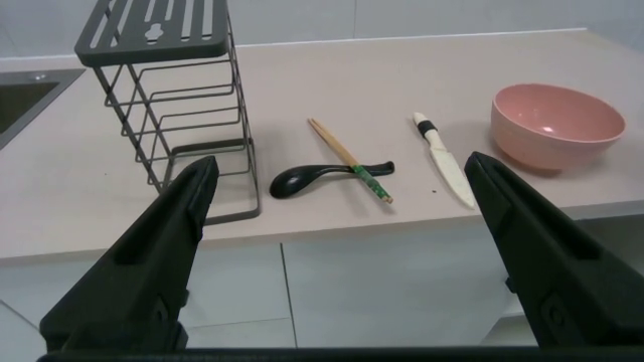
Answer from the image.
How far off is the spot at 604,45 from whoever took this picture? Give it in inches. 30.5 inches.
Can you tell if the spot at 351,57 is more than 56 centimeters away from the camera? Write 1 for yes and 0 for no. 1
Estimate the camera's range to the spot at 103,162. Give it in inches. 18.3 inches.
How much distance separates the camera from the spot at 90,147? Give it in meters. 0.492 meters.
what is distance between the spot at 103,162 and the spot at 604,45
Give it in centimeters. 108.3 centimeters.
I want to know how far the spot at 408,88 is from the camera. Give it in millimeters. 611 millimeters.
